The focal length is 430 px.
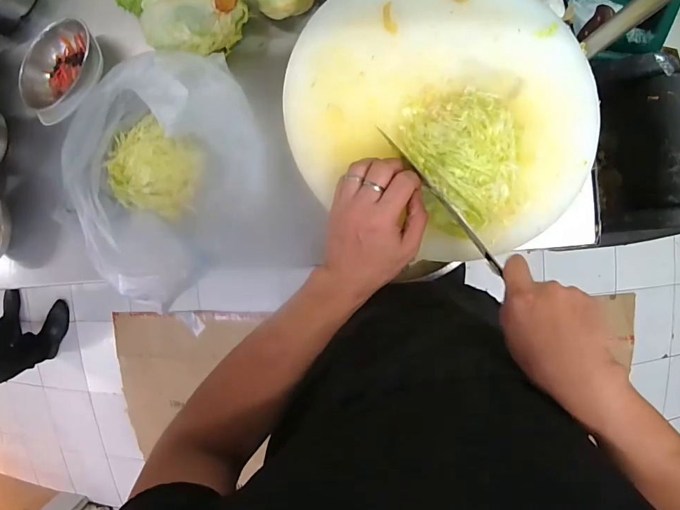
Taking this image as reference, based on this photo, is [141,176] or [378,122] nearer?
[378,122]

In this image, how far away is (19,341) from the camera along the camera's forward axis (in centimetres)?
132.9

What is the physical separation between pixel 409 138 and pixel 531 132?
13.8cm

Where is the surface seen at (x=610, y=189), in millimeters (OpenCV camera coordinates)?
(572, -145, 784)

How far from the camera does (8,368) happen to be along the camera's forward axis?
1.259 metres

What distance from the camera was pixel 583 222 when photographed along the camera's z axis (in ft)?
1.757

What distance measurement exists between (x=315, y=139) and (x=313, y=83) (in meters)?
0.064

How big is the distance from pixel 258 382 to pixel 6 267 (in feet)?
1.851

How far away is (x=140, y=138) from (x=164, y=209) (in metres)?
0.109

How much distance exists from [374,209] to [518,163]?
0.175 meters

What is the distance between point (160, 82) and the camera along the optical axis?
429 millimetres

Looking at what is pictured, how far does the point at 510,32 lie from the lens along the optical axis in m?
0.424

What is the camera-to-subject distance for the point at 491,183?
0.415 m

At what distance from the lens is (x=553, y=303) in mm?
314

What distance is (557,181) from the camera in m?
0.425

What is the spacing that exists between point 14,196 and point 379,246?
640 millimetres

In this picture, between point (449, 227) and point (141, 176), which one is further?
point (141, 176)

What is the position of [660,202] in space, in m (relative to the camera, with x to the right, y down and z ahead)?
(0.510, -0.088, 0.550)

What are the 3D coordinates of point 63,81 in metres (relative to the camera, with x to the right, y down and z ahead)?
(-0.445, -0.274, 0.543)

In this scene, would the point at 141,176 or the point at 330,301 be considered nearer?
the point at 330,301

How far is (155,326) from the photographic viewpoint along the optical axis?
143.4 centimetres
